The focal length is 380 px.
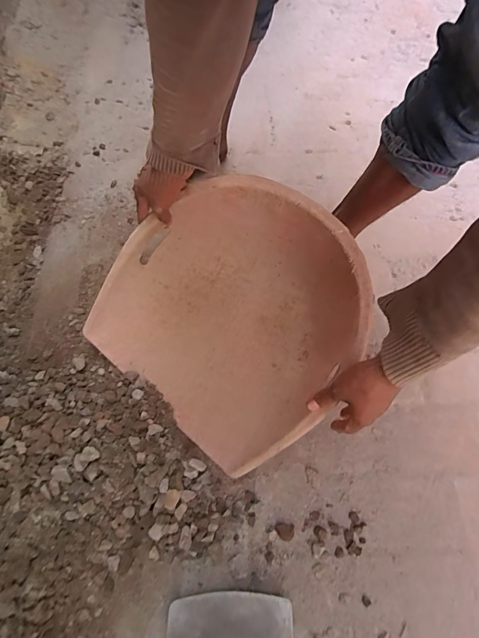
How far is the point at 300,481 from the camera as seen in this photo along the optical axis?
23.68 inches

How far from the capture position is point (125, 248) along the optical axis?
2.151 feet

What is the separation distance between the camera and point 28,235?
0.813 metres

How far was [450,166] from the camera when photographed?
501 mm

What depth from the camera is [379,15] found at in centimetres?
124.4

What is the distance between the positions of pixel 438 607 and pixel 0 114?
132.6 centimetres

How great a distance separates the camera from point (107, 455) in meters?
0.566

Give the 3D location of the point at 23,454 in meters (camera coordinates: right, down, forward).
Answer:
(-0.323, 0.203, 0.563)

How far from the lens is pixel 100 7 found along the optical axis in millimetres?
1222

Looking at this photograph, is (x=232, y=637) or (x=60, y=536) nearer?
(x=232, y=637)

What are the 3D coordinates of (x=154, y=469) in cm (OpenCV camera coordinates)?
(-12.8, 22.7, 56.7)

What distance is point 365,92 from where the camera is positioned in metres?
1.049

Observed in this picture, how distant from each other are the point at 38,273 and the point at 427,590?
86.5cm

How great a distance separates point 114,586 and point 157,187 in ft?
1.928

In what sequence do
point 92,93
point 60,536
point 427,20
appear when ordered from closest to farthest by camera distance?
point 60,536
point 92,93
point 427,20

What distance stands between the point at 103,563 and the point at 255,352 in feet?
1.309

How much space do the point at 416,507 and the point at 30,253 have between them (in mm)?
863

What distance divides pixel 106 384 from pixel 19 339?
198mm

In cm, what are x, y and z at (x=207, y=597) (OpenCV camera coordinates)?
(-4.3, 37.8, 50.9)

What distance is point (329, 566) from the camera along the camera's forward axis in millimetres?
550

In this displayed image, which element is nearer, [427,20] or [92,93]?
[92,93]

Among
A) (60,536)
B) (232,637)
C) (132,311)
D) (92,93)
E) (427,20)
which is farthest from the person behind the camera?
(427,20)

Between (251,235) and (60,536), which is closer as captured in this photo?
(60,536)
